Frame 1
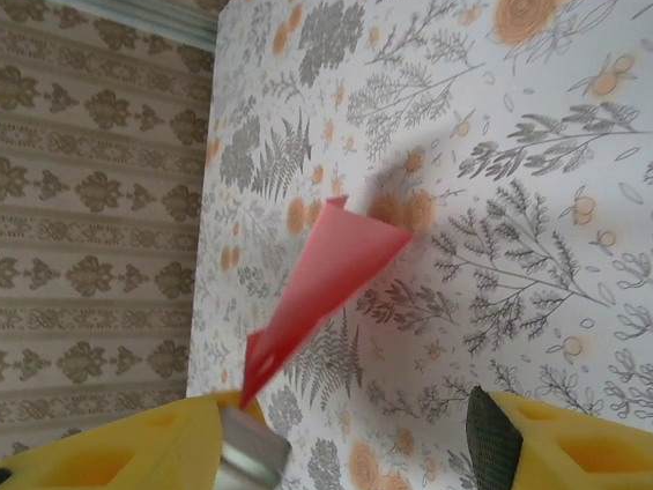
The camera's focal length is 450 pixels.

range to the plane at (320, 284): 30 cm.
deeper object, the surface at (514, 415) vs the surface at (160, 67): The surface at (160, 67).
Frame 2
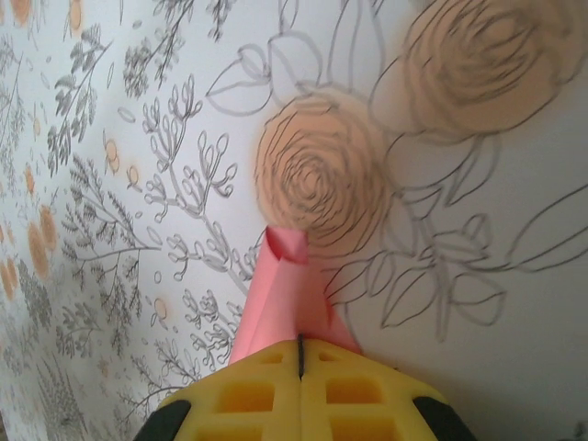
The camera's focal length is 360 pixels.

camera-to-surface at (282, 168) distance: 9 cm.
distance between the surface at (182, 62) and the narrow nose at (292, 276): 7 cm.
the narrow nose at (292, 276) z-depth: 9 cm.
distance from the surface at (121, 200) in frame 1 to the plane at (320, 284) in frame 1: 60 cm.
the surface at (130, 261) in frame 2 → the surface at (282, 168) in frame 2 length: 10 cm.
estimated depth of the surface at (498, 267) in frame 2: 6 cm.
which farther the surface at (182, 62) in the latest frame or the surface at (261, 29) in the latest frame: The surface at (182, 62) in the latest frame.
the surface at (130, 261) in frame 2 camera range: 16 cm.
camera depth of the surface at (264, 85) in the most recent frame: 9 cm.
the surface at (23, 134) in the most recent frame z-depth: 23 cm.
